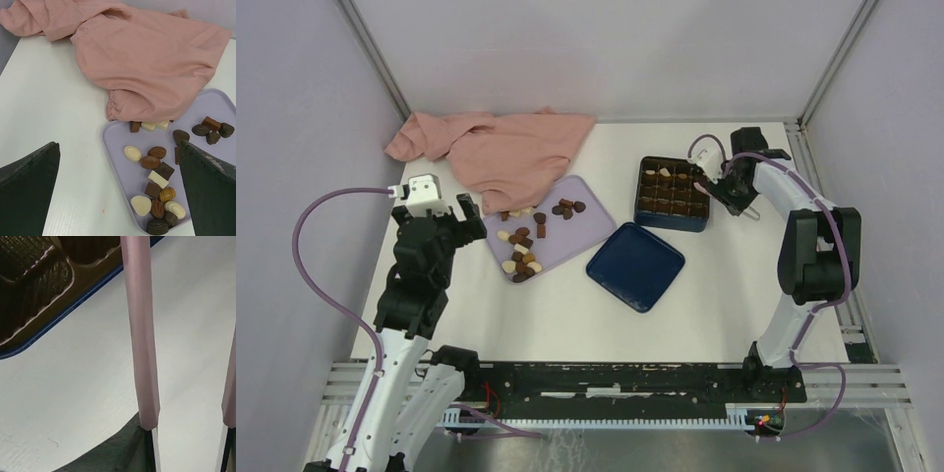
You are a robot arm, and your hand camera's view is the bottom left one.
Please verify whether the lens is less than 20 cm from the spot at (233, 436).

yes

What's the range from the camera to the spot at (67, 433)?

roughly 22.6 cm

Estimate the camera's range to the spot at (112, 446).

roughly 9.7 cm

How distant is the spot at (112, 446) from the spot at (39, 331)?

roughly 5.0 cm

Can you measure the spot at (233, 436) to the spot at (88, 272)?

roughly 7.1 cm

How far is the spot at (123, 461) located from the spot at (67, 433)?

roughly 14.6 cm

